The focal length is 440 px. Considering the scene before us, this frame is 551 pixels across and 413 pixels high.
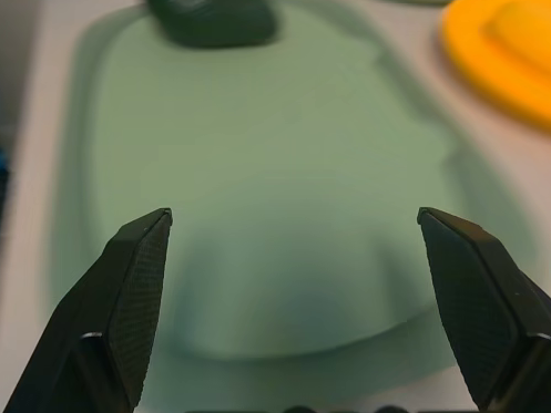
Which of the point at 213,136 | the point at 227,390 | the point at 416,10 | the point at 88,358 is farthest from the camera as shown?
the point at 416,10

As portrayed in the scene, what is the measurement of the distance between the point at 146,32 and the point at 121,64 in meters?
0.044

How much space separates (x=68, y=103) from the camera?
0.884 ft

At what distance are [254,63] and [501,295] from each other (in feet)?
0.805

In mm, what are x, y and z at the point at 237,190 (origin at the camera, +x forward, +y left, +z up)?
(222, 19, 8)

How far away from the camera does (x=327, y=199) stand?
219 millimetres

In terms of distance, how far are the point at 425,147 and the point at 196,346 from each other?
0.528 feet

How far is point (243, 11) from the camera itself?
0.281 meters

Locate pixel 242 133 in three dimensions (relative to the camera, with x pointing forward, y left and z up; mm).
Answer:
(250, 19, 42)

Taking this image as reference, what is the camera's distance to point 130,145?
0.243 meters

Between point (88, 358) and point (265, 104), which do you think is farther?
point (265, 104)

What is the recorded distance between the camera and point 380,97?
0.274m

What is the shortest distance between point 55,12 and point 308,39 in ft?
0.702

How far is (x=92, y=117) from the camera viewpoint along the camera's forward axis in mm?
258

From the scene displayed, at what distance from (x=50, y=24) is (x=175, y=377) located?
0.309 meters

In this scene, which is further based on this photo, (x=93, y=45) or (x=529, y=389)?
(x=93, y=45)

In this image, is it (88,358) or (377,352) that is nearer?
(88,358)

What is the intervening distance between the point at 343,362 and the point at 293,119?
14.4 cm

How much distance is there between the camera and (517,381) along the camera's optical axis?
3.30 inches

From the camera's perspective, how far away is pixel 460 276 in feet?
0.349

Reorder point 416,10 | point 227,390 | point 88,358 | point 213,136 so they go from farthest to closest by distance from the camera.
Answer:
point 416,10 → point 213,136 → point 227,390 → point 88,358

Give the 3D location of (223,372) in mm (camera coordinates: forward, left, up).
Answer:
(165, 20, -63)

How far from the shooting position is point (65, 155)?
23.9cm
